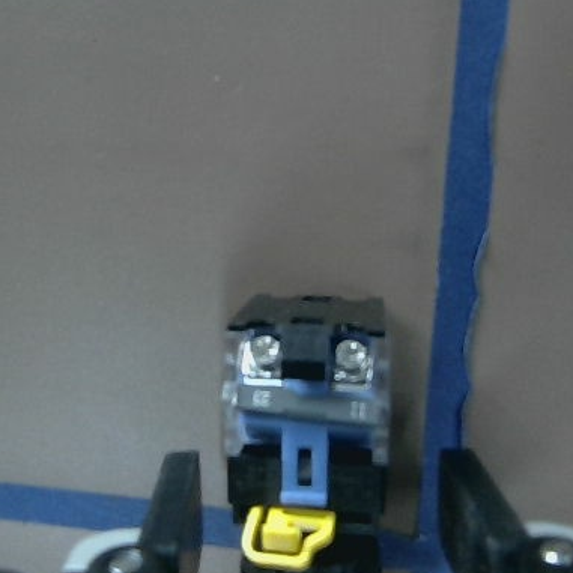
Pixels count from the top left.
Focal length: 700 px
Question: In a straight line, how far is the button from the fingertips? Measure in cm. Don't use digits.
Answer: Five centimetres

